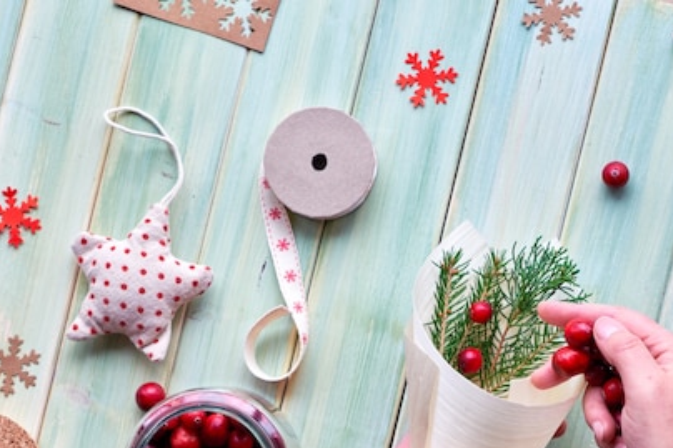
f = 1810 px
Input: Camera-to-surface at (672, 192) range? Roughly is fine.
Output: I'd say 43 inches.
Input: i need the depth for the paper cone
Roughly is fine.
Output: The paper cone sits about 40 inches away.
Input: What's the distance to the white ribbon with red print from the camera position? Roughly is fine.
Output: Maybe 43 inches.
